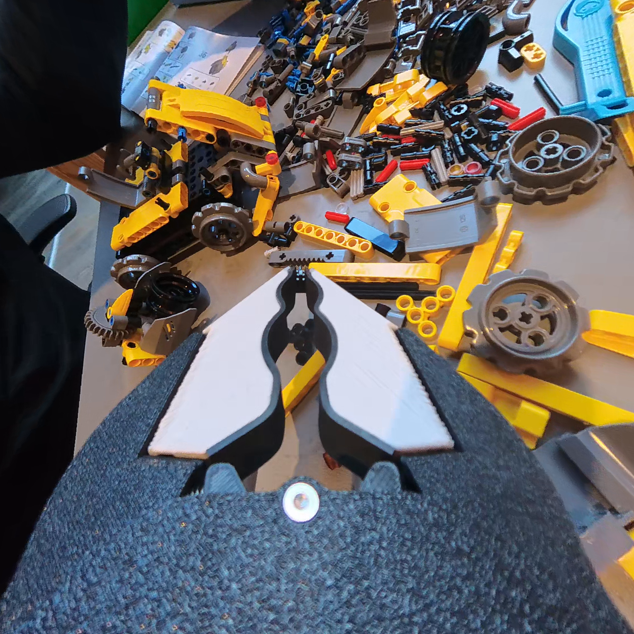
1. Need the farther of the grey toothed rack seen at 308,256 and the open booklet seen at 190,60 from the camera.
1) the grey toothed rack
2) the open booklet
2
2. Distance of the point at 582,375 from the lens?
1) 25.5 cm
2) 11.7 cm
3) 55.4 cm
2
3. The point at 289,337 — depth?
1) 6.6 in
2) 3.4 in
1
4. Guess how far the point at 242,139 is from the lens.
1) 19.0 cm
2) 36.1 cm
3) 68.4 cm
1
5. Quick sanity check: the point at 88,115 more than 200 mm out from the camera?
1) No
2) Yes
2
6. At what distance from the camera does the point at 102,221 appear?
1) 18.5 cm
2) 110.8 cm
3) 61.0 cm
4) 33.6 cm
4
